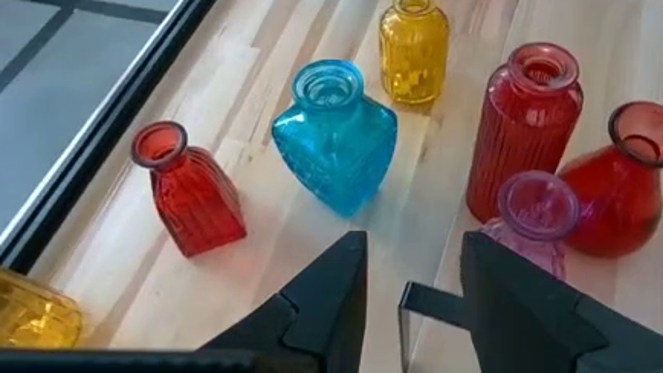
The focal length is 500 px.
which is nearer, point 200,156 or point 80,17
Point 200,156.

which is nearer, point 118,25 or point 598,58
Point 598,58.

which is nearer, point 61,271 or point 252,86
Point 61,271.

